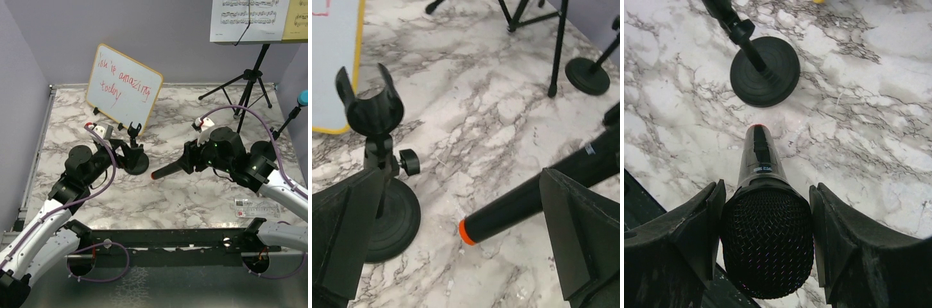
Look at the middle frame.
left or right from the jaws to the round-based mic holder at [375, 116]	left
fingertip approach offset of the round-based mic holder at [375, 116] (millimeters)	60
